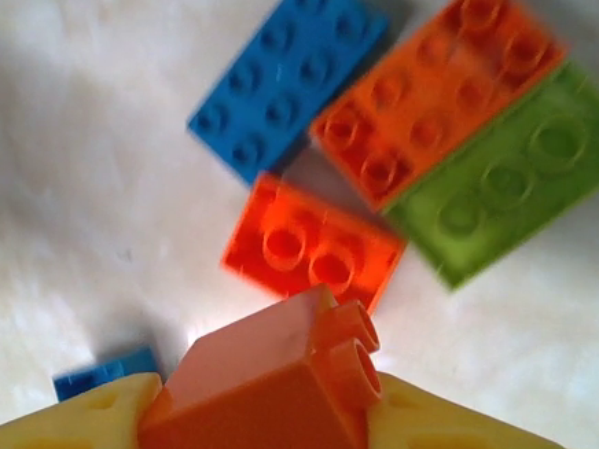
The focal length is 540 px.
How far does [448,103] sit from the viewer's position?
5.93 inches

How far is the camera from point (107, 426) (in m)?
0.071

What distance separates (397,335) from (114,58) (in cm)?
14.4

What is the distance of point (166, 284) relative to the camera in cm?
19.9

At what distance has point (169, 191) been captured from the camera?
0.197m

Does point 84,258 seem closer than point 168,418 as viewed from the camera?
No

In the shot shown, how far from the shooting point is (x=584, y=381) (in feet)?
0.541

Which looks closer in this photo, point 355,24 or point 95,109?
point 355,24

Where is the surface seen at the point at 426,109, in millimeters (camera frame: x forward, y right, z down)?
(152, 35, -32)

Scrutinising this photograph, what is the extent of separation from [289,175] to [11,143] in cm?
12.3

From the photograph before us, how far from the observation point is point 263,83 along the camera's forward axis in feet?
0.538

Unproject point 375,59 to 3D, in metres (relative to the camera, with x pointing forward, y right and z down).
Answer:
(0.172, 0.024, -0.052)

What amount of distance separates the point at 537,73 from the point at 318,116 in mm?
60

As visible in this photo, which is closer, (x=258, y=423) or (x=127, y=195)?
(x=258, y=423)

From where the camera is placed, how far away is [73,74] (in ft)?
0.671

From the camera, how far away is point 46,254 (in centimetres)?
21.4

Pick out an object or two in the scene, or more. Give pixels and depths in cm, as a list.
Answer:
- tabletop (11,72): 21.3 cm
- orange-red brick (265,408): 7.6 cm

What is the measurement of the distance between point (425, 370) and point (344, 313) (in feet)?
0.312
